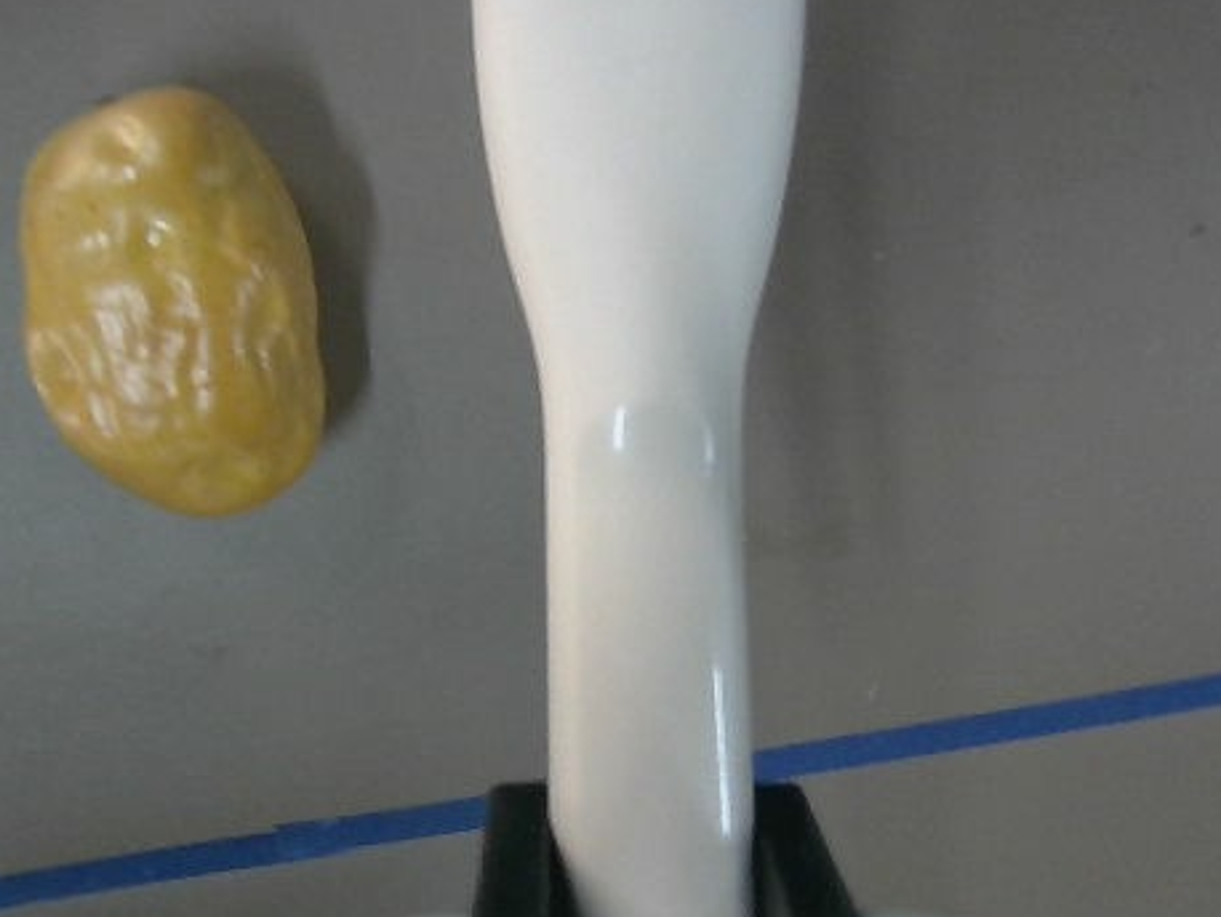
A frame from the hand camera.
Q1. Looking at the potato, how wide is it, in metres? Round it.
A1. 0.06

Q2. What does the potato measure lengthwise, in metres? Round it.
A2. 0.09

